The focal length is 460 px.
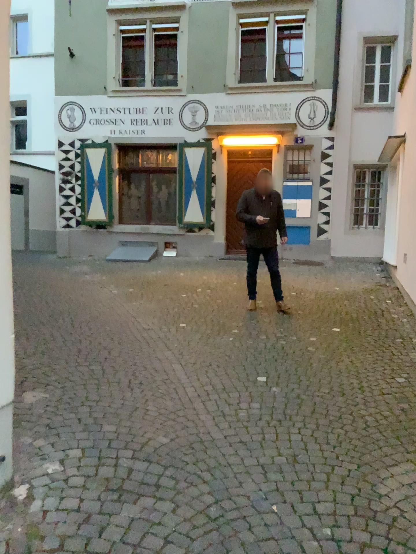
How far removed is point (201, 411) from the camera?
2.96m

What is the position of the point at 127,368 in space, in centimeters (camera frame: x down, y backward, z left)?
(76, -359, 62)

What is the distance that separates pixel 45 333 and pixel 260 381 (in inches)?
80.3

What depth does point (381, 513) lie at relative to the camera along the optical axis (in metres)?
2.01

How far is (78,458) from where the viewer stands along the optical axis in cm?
225

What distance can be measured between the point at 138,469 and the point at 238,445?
0.60 m

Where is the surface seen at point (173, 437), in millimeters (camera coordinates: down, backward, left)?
(937, -2590, 190)

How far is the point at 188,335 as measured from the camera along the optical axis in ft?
14.9

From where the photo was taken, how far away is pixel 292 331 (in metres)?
4.67

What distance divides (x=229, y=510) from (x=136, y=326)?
113 inches

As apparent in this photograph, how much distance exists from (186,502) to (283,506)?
1.42 feet

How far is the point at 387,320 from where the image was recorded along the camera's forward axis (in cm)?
492

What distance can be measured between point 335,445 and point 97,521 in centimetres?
134

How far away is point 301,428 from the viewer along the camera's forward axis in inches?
108

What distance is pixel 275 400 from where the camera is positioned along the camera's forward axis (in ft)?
10.3

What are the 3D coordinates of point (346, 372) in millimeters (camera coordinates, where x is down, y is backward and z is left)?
(790, -3582, -1087)

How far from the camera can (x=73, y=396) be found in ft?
9.75
